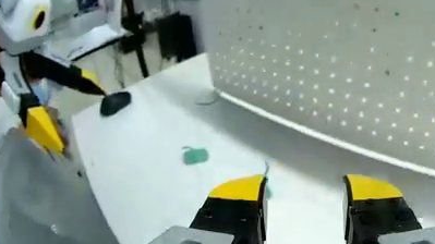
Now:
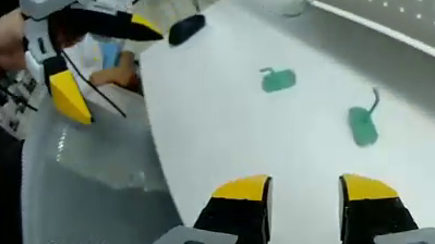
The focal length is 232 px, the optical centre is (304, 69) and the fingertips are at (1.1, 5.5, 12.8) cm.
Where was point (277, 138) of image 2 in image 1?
[197, 199]
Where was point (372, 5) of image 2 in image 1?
[266, 100]
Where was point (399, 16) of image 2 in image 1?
[288, 109]
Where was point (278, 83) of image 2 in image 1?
[195, 158]
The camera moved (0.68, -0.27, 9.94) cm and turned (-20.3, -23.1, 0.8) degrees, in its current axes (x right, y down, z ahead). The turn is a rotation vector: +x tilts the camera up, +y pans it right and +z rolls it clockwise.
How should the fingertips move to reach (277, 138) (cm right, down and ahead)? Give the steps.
Match in image 1: (197, 199)
Lens distortion: too large to triangulate
Estimated depth ≈ 24.1 cm
Right of the camera ≈ -3.0 cm
Down from the camera ≈ 7.5 cm
Offset = (right, down, depth) − fingertips = (-3.0, 7.5, 24.1) − (1.1, 5.5, 12.8) = (-4.1, 2.0, 11.3) cm
Between the fingers? no
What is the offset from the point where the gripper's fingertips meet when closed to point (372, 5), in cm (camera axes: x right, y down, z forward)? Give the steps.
Match in image 1: (266, 100)
Lens distortion: too large to triangulate
Estimated depth ≈ 31.7 cm
Right of the camera ≈ 9.8 cm
Down from the camera ≈ -9.2 cm
Offset = (right, down, depth) − fingertips = (9.8, -9.2, 31.7) − (1.1, 5.5, 12.8) = (8.7, -14.7, 18.9) cm
Between the fingers? no
